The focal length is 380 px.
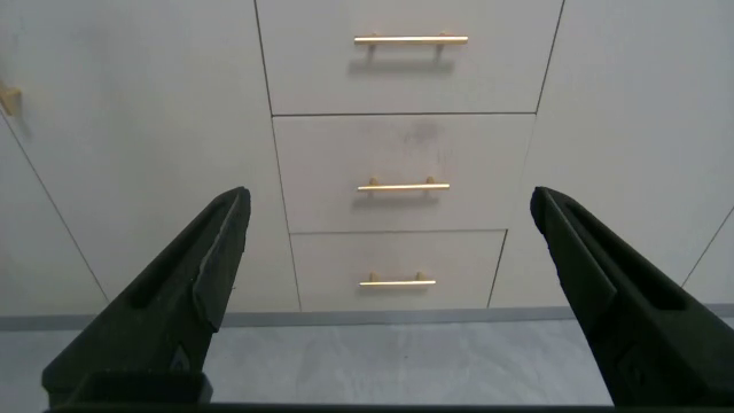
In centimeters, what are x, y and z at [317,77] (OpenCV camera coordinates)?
(-6.7, -18.3, 53.6)

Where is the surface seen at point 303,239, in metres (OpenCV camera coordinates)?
(-0.116, 0.065, 0.719)

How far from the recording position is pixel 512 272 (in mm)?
789

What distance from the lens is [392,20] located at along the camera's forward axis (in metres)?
0.49

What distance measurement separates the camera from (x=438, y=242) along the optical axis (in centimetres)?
72.9

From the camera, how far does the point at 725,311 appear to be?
2.889 ft

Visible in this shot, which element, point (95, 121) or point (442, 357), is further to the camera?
point (442, 357)

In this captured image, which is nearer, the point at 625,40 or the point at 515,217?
the point at 625,40

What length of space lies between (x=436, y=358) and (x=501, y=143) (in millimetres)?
470

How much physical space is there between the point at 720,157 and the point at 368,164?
1.987 feet

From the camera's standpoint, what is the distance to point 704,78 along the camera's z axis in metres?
0.55

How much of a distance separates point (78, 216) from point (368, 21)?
620 mm

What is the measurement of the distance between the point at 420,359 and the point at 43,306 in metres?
0.85

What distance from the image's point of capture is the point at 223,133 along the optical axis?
0.58m

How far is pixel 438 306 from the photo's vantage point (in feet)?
2.83

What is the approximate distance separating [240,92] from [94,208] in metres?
0.37

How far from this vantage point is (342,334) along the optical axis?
842mm

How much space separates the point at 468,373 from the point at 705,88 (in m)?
0.64

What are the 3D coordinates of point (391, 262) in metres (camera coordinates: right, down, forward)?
(0.056, 0.116, 0.762)

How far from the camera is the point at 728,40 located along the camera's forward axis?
52.2 cm
